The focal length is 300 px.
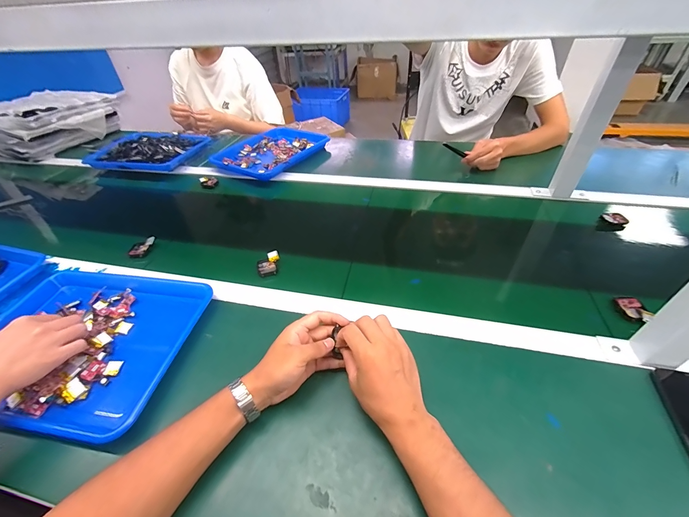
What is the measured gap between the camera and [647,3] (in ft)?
0.72

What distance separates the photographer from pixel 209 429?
32.4 centimetres

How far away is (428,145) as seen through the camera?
106.8 cm

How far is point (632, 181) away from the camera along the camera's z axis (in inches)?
30.22

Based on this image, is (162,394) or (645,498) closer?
(645,498)

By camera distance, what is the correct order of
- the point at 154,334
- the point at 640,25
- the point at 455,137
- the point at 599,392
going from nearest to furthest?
1. the point at 640,25
2. the point at 599,392
3. the point at 154,334
4. the point at 455,137

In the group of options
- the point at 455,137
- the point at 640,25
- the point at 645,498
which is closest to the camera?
the point at 640,25

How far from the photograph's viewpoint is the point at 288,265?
1.928 ft

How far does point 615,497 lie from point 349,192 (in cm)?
69.6

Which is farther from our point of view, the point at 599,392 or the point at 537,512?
the point at 599,392

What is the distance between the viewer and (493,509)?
262 mm

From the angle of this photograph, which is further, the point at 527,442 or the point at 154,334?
the point at 154,334

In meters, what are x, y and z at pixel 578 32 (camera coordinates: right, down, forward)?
(0.182, -0.176, 0.235)

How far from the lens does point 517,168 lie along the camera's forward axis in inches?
35.43

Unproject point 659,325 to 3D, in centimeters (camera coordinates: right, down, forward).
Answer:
(39.8, 8.4, 38.1)

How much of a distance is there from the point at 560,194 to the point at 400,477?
2.267ft

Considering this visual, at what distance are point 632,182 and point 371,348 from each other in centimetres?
88.0

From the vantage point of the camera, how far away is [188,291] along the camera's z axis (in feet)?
1.68

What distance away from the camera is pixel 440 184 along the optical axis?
784 millimetres

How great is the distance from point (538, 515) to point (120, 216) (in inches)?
60.76

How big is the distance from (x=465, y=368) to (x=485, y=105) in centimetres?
86.7

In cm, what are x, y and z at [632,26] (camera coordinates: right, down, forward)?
(21.6, -17.4, 22.6)

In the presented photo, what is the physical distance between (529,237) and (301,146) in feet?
2.36
